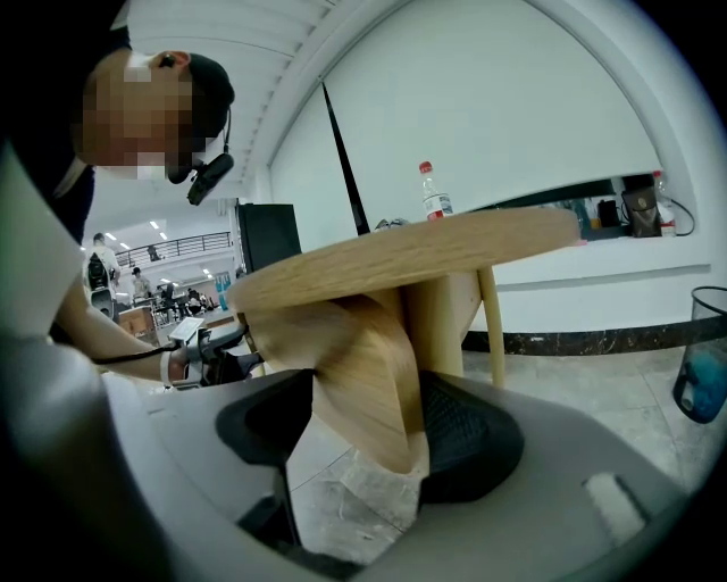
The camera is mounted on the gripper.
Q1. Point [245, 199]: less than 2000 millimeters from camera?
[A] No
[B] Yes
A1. A

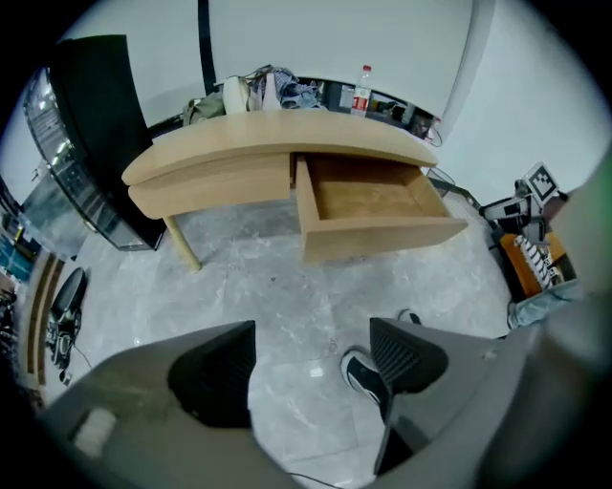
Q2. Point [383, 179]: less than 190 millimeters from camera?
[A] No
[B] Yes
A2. A

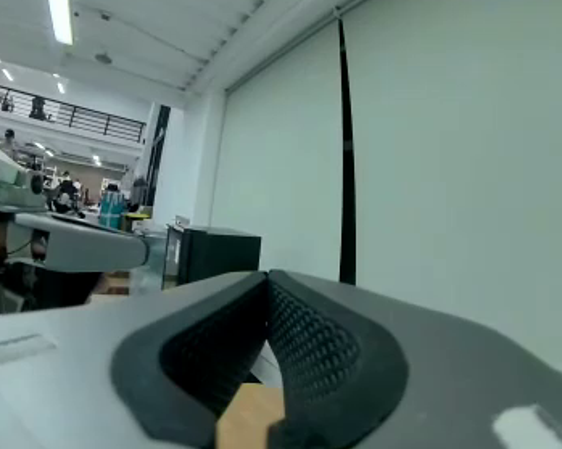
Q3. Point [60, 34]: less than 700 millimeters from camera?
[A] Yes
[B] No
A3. B

